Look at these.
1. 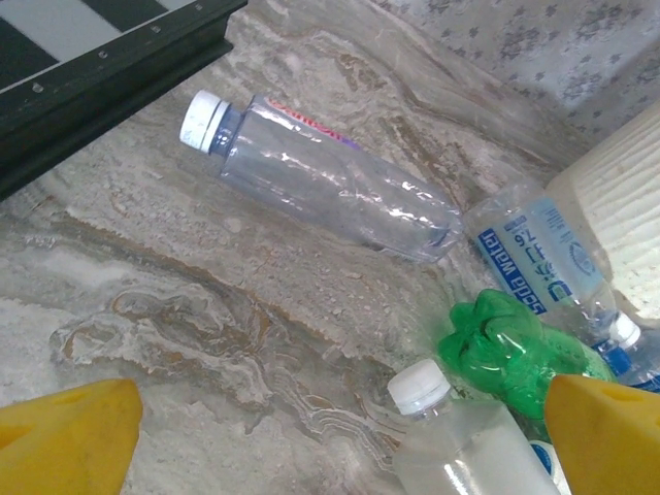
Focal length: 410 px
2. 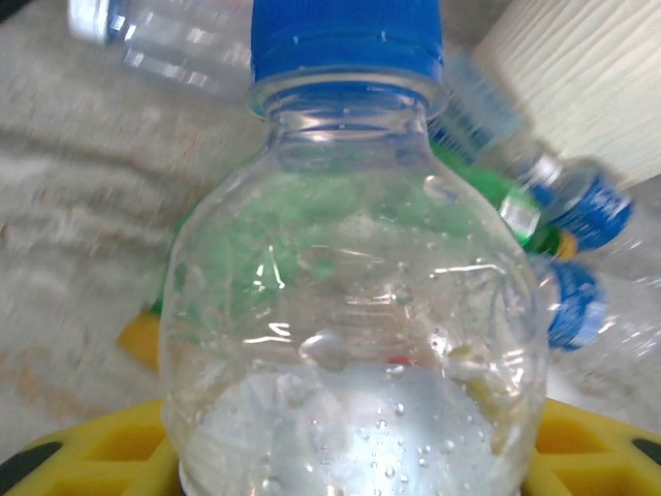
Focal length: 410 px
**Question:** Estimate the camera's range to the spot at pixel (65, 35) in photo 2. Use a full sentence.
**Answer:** The estimated depth of the spot at pixel (65, 35) in photo 2 from the camera is 240 millimetres.

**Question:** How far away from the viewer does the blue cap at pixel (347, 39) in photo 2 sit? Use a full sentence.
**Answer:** The photo places the blue cap at pixel (347, 39) in photo 2 at a depth of 74 millimetres.

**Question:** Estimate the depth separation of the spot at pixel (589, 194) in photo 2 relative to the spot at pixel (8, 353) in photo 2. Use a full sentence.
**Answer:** Taking the spot at pixel (8, 353) in photo 2 as the reference, the spot at pixel (589, 194) in photo 2 is farther away by 161 millimetres.

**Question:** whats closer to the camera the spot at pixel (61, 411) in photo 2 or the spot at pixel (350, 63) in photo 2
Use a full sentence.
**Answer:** Of the spot at pixel (61, 411) in photo 2 and the spot at pixel (350, 63) in photo 2, the one in front from the camera's view is the spot at pixel (350, 63) in photo 2.

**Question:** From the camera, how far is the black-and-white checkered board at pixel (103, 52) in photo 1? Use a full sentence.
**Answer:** Looking through the camera, the black-and-white checkered board at pixel (103, 52) in photo 1 is about 207 millimetres away.

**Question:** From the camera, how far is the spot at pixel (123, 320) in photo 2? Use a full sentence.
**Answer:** The range from the camera to the spot at pixel (123, 320) in photo 2 is 191 millimetres.

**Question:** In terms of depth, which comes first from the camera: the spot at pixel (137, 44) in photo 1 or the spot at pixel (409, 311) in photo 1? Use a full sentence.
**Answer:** Depth-wise, of the spot at pixel (137, 44) in photo 1 and the spot at pixel (409, 311) in photo 1, the nearer is the spot at pixel (137, 44) in photo 1.

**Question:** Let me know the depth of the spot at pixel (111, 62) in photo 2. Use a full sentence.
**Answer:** The photo places the spot at pixel (111, 62) in photo 2 at a depth of 246 millimetres.

